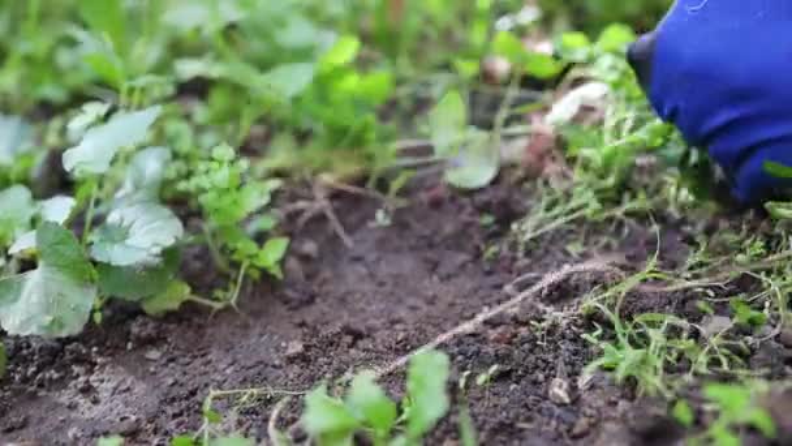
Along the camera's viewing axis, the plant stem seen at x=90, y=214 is 678 millimeters out.
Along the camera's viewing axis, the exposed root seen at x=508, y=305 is 638 millimeters out.
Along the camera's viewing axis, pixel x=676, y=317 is 603 millimeters out.
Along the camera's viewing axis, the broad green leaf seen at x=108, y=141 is 653 millimeters out.
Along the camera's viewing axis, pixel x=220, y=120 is 798 millimeters out.
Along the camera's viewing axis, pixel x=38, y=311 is 625 millimeters out.
